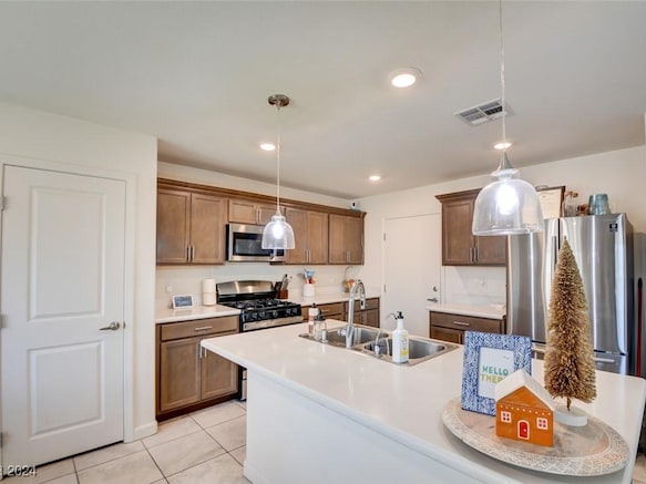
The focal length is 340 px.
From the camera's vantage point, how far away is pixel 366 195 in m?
5.33

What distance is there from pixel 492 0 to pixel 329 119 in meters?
1.30

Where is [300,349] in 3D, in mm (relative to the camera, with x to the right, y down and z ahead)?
(-136, 663, 2102)

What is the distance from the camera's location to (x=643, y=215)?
2929 mm

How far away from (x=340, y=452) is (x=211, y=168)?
327cm

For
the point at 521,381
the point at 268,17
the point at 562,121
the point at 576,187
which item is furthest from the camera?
the point at 576,187

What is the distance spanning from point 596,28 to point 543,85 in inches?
19.4

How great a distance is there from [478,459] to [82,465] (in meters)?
2.76

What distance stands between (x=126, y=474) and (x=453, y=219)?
3791mm

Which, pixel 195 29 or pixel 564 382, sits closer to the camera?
pixel 564 382

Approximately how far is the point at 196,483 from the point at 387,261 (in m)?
3.61

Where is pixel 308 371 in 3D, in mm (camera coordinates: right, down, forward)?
(-71, 646, 1697)

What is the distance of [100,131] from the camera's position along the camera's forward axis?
104 inches

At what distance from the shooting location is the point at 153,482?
2238mm

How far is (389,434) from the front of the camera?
1.16m

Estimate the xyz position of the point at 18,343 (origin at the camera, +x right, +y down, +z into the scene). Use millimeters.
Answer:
(-2055, 687, 2326)

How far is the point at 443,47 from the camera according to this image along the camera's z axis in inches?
64.1

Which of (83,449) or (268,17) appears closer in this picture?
(268,17)

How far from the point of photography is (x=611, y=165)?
3130 millimetres

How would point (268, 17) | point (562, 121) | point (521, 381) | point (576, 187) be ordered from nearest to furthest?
1. point (521, 381)
2. point (268, 17)
3. point (562, 121)
4. point (576, 187)

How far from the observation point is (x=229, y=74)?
190 centimetres

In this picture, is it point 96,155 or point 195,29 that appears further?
point 96,155

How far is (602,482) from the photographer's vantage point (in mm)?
857
